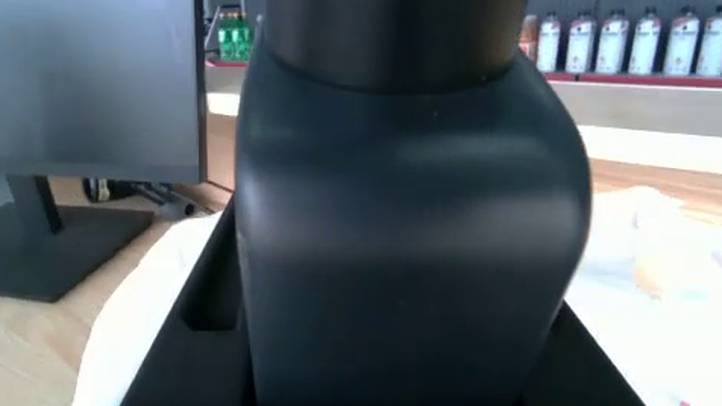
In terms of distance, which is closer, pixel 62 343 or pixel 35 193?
pixel 62 343

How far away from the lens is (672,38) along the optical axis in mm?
1544

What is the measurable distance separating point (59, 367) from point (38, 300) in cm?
12.1

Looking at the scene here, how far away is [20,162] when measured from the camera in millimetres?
511

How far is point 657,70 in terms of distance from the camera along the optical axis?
1.608 metres

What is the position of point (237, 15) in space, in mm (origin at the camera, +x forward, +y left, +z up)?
(2095, 532, 803)

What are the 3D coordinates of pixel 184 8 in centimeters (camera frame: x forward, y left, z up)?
(44.9, 16.4, 18.1)

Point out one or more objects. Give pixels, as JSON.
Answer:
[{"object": "scanner", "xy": [411, 231]}, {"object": "bag", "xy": [684, 261]}]

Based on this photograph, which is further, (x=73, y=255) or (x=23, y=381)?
(x=73, y=255)

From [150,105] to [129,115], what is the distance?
29mm

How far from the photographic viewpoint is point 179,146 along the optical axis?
1.581 ft

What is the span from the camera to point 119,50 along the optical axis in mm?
469

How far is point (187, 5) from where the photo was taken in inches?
17.60

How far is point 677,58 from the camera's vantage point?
1.541 meters

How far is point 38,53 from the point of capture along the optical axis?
0.468 m

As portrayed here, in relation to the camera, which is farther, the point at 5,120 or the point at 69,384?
the point at 5,120

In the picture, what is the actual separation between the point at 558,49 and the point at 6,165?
64.21 inches
